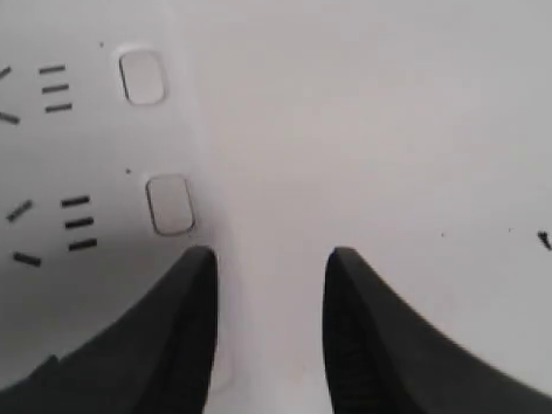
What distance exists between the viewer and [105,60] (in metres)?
0.178

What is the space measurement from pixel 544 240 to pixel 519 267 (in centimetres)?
1.6

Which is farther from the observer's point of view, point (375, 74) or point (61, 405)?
point (375, 74)

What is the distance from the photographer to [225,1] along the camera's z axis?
22.1 centimetres

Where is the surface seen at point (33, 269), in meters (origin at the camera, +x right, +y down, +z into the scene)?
(-0.067, 0.017, 0.161)

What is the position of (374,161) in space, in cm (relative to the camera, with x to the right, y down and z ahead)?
(3.8, -1.7, 22.0)

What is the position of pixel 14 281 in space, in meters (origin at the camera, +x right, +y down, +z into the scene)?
(-0.071, 0.020, 0.160)

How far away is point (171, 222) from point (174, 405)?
0.100 meters

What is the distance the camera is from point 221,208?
0.585ft

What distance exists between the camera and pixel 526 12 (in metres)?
0.247

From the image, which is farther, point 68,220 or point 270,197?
point 270,197

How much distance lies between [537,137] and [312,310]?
0.383 feet

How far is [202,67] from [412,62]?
8.5cm

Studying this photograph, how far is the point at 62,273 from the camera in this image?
16.2cm

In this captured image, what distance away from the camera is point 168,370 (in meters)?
0.074

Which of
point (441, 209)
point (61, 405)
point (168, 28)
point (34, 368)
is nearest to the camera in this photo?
point (61, 405)

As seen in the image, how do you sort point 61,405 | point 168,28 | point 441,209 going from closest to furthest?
point 61,405 → point 168,28 → point 441,209

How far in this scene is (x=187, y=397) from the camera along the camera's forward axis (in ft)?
0.290

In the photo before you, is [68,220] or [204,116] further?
[204,116]

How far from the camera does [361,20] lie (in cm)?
23.1

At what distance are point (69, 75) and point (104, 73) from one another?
0.41 inches

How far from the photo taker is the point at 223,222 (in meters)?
0.178

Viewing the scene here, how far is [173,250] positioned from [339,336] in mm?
78
